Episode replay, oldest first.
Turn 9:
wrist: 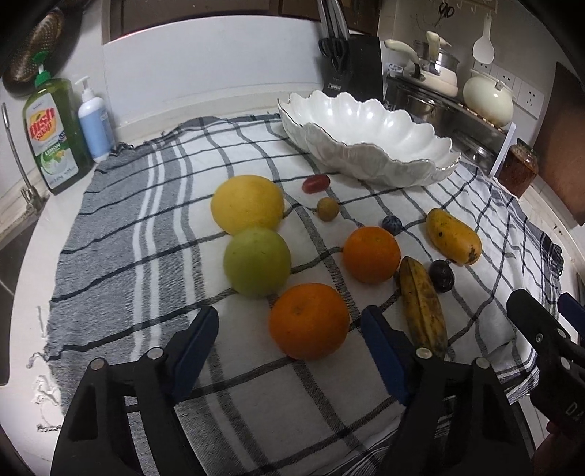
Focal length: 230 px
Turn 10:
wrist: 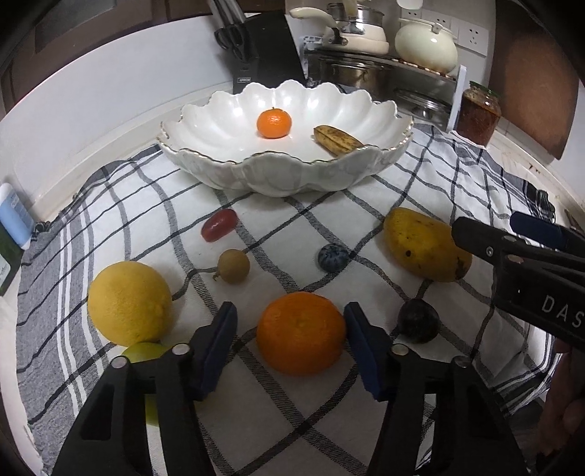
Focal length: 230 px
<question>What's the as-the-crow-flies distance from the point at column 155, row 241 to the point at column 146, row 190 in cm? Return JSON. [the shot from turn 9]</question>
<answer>{"value_cm": 10.4}</answer>
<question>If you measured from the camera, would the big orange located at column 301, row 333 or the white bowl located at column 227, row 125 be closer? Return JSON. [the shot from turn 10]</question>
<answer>{"value": "big orange"}</answer>
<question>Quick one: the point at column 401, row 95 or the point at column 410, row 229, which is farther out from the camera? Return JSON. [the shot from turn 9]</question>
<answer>{"value": "point at column 401, row 95"}</answer>
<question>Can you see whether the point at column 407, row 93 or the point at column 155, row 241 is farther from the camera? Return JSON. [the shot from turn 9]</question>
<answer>{"value": "point at column 407, row 93"}</answer>
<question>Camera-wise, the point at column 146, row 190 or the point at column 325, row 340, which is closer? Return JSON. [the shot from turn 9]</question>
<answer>{"value": "point at column 325, row 340"}</answer>
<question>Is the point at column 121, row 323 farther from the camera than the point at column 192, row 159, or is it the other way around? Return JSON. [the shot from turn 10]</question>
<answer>{"value": "point at column 192, row 159"}</answer>
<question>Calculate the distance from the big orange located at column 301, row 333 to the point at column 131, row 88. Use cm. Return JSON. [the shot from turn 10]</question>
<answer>{"value_cm": 49.4}</answer>
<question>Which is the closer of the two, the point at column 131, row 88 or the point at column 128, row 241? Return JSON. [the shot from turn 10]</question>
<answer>{"value": "point at column 128, row 241"}</answer>
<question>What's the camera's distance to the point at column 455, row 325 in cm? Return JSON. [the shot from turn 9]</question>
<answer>{"value_cm": 14.9}</answer>
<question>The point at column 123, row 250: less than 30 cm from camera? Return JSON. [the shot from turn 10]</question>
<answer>{"value": true}</answer>
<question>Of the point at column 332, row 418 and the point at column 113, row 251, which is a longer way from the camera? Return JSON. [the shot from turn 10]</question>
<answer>{"value": "point at column 113, row 251"}</answer>
